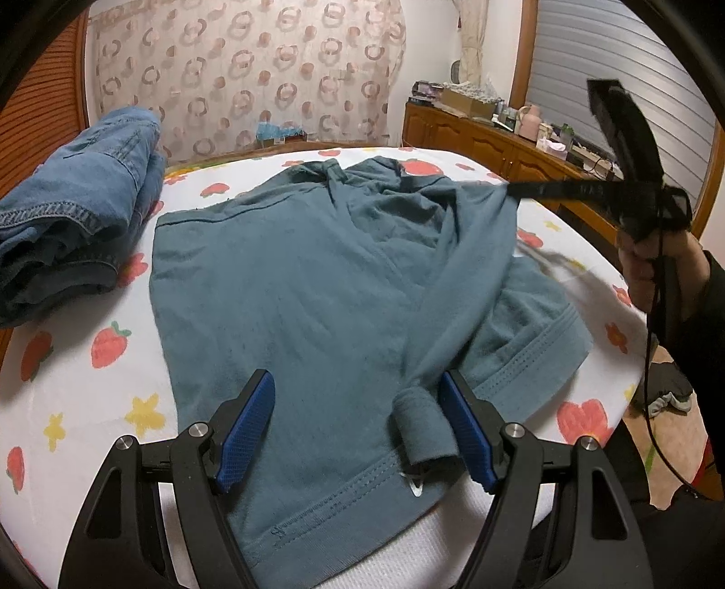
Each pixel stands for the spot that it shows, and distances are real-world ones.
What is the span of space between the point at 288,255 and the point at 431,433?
0.457 feet

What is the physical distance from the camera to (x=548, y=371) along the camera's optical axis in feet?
0.36

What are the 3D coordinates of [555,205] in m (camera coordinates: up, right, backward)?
(0.467, 0.954, -1.030)

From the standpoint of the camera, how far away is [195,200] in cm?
25.2

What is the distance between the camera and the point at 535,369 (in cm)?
11.0

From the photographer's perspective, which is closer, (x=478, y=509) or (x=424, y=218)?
(x=478, y=509)

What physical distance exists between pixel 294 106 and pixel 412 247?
78.34 inches

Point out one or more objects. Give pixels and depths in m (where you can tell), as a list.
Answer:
- bed (73,385)
- small rolled cuff (424,431): 0.089 m

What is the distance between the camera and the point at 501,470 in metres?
0.06

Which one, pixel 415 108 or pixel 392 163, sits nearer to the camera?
pixel 392 163

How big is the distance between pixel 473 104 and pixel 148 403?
198.0 cm

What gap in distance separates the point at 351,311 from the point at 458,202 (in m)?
0.14

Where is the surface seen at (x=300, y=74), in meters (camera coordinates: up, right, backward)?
(1.576, -0.385, -1.417)

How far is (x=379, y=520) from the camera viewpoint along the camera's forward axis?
2.92 inches

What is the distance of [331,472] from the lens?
0.09 metres

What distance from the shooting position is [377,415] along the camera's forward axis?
0.11 meters

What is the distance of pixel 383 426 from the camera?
10.6cm

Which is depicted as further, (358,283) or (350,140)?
(350,140)
